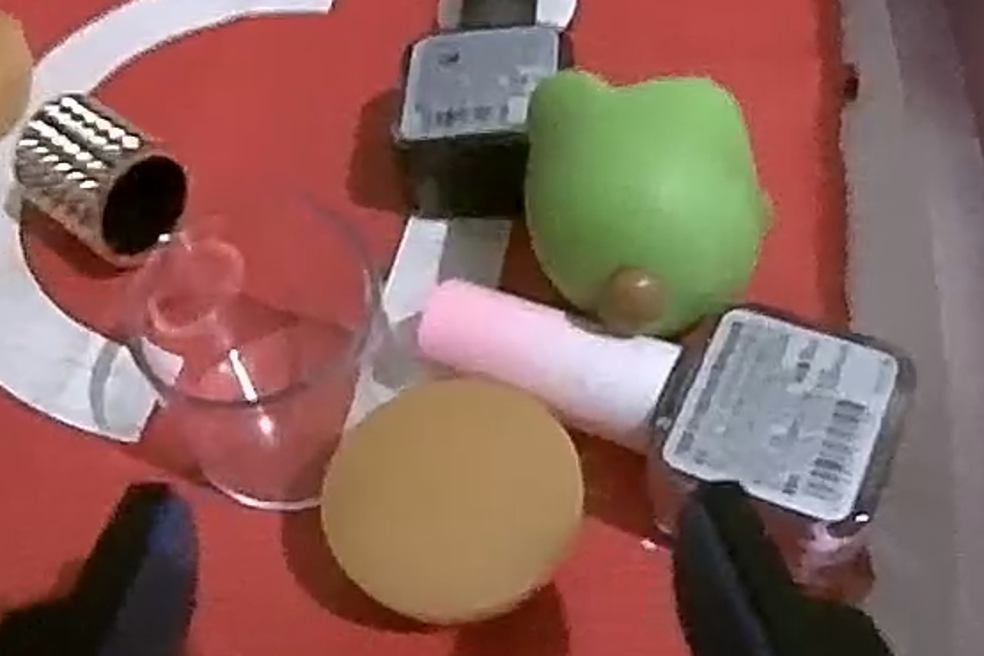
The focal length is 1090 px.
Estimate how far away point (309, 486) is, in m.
0.175
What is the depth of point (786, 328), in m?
0.156
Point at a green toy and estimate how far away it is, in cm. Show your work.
Position in the image: (649, 210)
Endpoints: (645, 332), (652, 80)
Span in the image = sqrt((652 - 645)^2 + (332 - 80)^2) = 252 px
Actual span: about 4.0 cm
Depth = focal length * actual span / span in the image = 1090 * 4.0 / 252 = 17.3 cm
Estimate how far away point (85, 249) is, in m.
0.216
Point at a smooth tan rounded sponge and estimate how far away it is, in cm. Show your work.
Position in the image: (451, 506)
Endpoints: (349, 579), (559, 425)
Span in the image = sqrt((559 - 349)^2 + (579 - 425)^2) = 260 px
Actual span: about 3.7 cm
Depth = focal length * actual span / span in the image = 1090 * 3.7 / 260 = 15.5 cm
